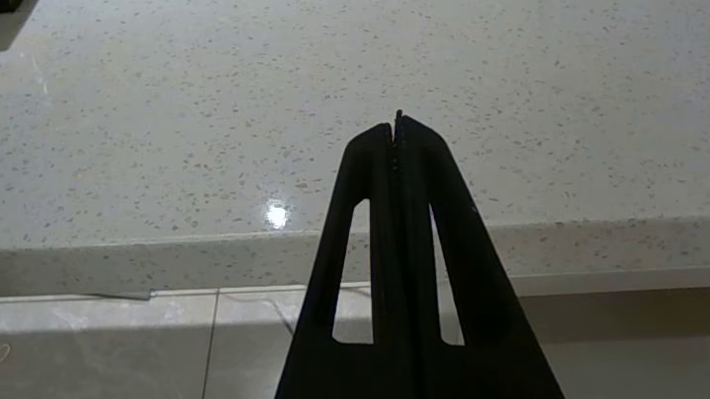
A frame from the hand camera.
> Check whether the distance from the camera to the spot at <618, 199> is below 50 centimetres. Format: JSON
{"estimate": true}
> does the spot at <301, 4> sit closer to the lens than the spot at <161, 107> does
Format: JSON
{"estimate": false}
> the spot at <330, 42> vs the spot at <30, 144>, which is further away
Format: JSON
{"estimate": "spot at <330, 42>"}
> how far away is the spot at <112, 156> from the camera in this shot
Answer in cm. Format: JSON
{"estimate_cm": 31.9}
> How far does the camera sit from the spot at <165, 260> (cm)? Format: JSON
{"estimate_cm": 29.4}
> Quick check: how far is the spot at <165, 260> from the spot at <30, 144> (cm)? Format: JSON
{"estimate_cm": 10.9}
